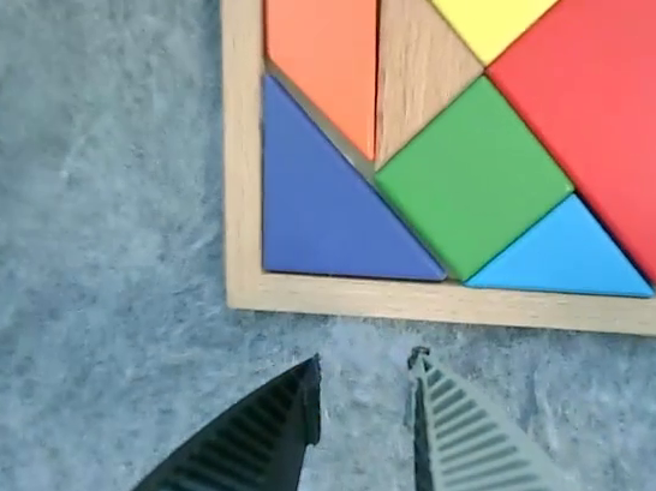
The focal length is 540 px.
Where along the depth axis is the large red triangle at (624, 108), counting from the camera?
12.5 centimetres, roughly.

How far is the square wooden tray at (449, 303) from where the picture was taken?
Maybe 14.1 centimetres.

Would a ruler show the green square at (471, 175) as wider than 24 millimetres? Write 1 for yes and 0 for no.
1

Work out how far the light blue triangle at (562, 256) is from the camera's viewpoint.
13.5 centimetres from the camera.

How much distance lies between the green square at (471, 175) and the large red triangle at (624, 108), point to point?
~3.7 centimetres

